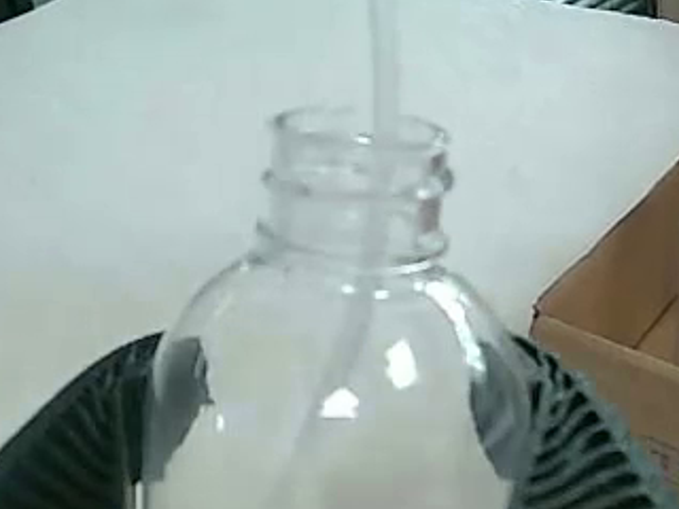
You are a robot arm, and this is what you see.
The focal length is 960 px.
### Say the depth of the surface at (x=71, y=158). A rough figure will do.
Estimated at 514 mm.

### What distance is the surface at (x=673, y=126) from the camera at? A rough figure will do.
I'd say 441 mm.

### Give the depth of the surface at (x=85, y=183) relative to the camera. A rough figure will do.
487 mm or so.

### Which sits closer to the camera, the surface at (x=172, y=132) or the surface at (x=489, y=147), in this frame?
The closer one is the surface at (x=489, y=147).

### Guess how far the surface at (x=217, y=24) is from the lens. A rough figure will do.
Somewhere near 652 mm.

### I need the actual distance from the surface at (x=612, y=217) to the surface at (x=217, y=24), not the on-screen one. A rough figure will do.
About 356 mm apart.

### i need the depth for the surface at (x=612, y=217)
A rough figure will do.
The surface at (x=612, y=217) sits about 390 mm away.

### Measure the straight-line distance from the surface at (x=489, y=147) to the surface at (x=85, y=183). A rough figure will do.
That's roughly 204 mm.

